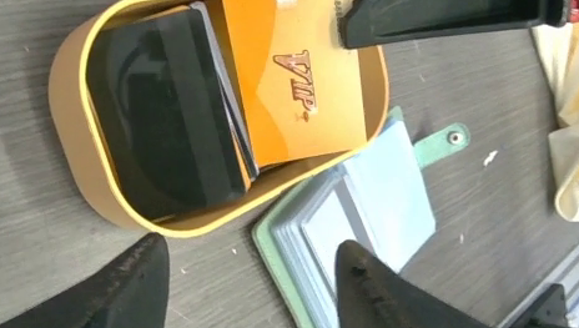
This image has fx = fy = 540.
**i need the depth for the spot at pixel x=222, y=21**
Estimated at 24.2 cm.

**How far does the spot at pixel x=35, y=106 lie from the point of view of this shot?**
22.3 cm or so.

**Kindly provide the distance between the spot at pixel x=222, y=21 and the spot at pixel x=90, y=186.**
Approximately 9.3 cm.

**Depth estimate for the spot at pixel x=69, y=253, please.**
Looks like 23.0 cm.

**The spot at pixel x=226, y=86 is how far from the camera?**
Approximately 23.9 cm.

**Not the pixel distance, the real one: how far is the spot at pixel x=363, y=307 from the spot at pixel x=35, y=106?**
It comes to 18.0 cm.

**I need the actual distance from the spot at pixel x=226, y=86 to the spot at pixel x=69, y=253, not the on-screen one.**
10.1 cm or so.

